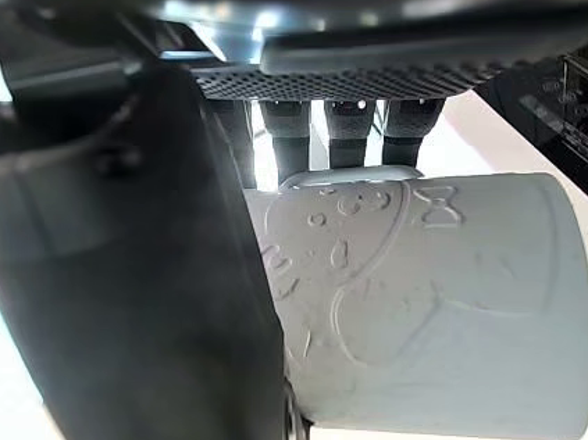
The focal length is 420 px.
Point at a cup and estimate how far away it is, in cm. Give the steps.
Pixel: (424, 296)
Edge pixels: (421, 175), (421, 433)
Span in pixels = 433 - 175 = 258 px
Actual span ≈ 6.0 cm
Distance = focal length · actual span / span in pixels = 420 · 6.0 / 258 = 9.8 cm
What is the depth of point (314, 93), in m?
0.09
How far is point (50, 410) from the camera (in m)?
0.06
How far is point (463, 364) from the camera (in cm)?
8.8
